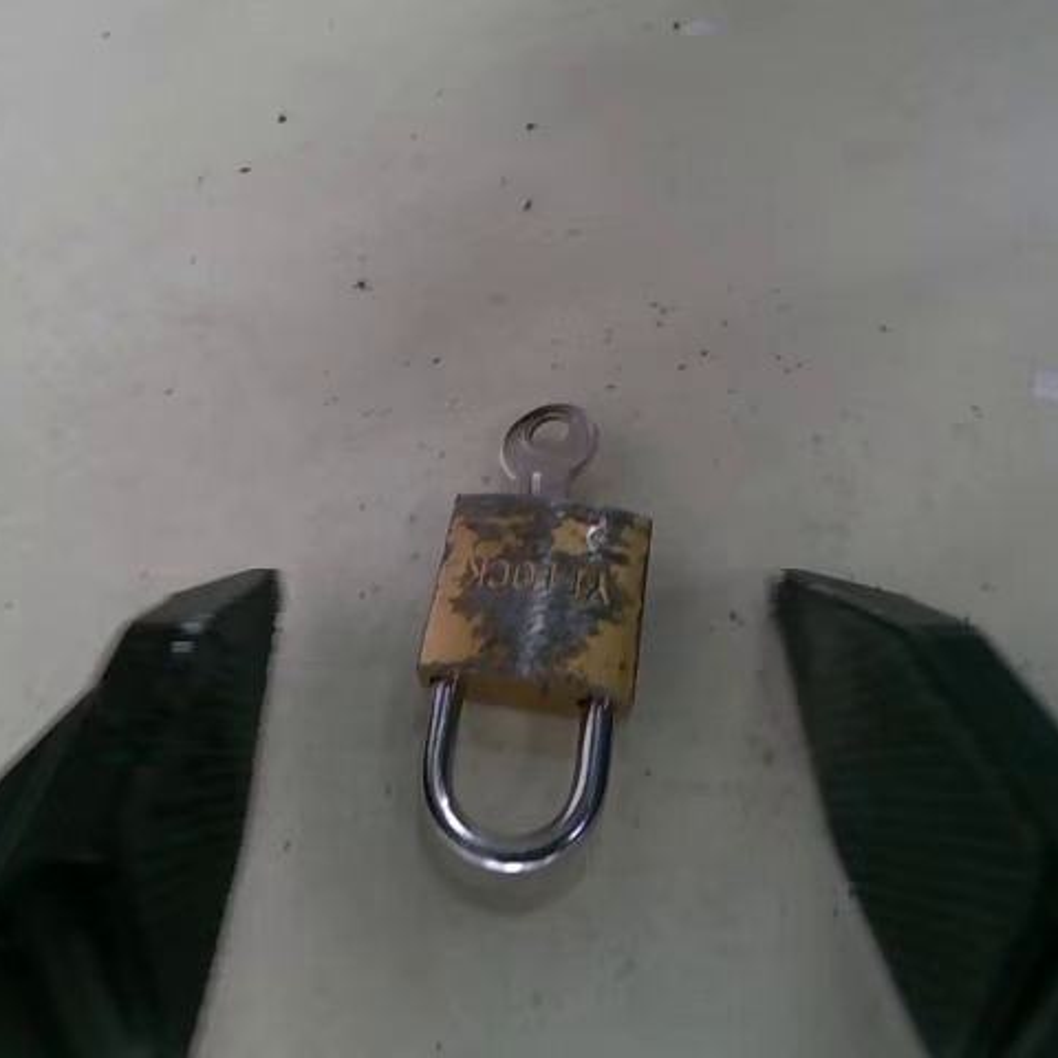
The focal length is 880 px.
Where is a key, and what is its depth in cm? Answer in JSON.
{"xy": [549, 448], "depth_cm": 10.9}
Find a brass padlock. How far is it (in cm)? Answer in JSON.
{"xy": [534, 600], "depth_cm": 9.1}
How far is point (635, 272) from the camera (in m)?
0.124
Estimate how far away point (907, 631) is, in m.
0.079
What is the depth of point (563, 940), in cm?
8.4
